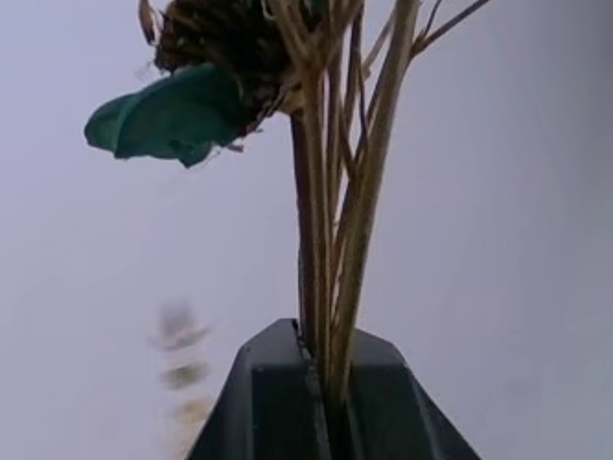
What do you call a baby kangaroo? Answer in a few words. A joey
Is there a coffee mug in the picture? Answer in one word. No
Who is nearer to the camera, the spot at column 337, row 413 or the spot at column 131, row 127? Looks like the spot at column 337, row 413.
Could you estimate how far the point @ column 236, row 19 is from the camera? 97 mm from the camera.
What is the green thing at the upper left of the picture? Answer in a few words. A green leaf or petal
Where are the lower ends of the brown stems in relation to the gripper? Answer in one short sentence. The lower ends of the stems are between the dark gripper fingers.
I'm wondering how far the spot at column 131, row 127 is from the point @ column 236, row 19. approx 20 mm
